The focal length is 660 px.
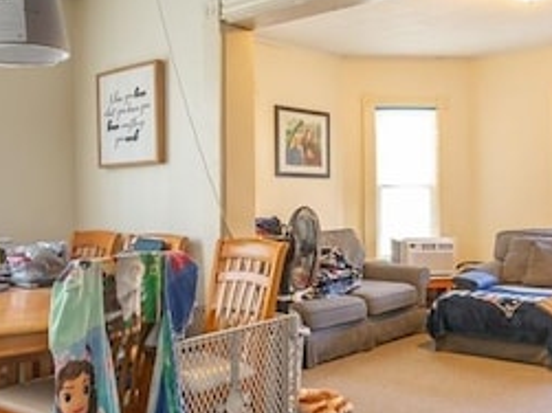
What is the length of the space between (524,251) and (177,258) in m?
4.31

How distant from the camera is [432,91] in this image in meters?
6.88

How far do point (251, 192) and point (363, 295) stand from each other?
1.68 metres

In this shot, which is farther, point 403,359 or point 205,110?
point 403,359

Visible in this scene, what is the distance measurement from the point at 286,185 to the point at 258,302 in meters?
3.14

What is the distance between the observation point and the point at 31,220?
4334mm

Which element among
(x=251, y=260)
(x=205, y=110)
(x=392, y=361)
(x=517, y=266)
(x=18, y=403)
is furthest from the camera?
(x=517, y=266)

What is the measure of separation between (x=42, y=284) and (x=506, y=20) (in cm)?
423

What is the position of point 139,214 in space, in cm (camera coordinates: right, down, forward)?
(-87, 5, 413)

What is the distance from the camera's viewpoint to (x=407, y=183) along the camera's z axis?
6936 millimetres

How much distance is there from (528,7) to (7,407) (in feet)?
14.9

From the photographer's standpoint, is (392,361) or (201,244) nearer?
(201,244)

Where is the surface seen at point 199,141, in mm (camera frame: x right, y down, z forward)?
(-450, -375, 3782)

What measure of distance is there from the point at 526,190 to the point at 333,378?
3420 millimetres

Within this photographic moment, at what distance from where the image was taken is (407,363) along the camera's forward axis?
468 centimetres

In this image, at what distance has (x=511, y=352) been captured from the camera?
4736 mm

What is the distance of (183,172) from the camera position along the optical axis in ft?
12.7

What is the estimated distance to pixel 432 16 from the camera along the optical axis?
5.26 meters

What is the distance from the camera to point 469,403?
148 inches

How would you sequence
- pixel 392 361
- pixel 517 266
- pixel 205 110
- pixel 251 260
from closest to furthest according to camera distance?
1. pixel 251 260
2. pixel 205 110
3. pixel 392 361
4. pixel 517 266

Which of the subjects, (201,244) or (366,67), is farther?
(366,67)

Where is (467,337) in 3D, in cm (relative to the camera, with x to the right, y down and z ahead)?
(139, 96, 494)

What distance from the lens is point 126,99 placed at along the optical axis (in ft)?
13.6
